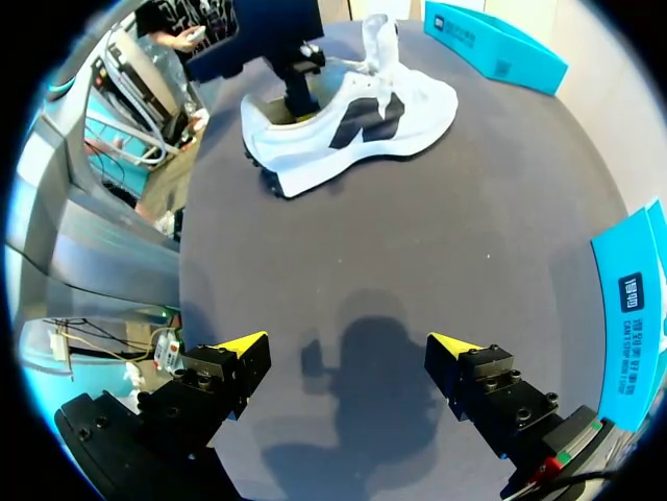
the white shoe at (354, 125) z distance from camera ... 20.1 cm
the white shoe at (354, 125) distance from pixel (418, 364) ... 25.4 cm
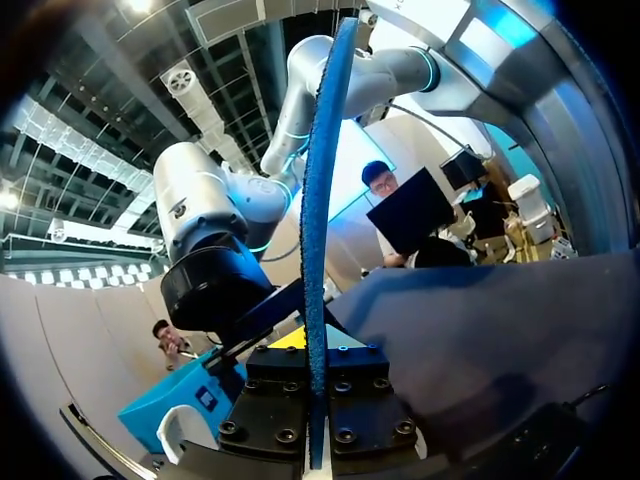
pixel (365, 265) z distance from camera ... 211.0 cm
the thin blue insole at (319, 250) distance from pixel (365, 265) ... 211.1 cm
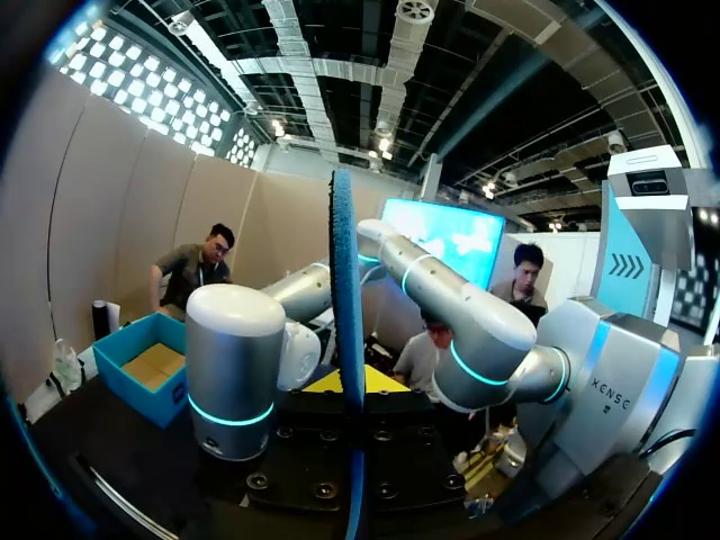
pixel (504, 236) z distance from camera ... 200.8 cm
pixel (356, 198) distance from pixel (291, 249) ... 84.3 cm
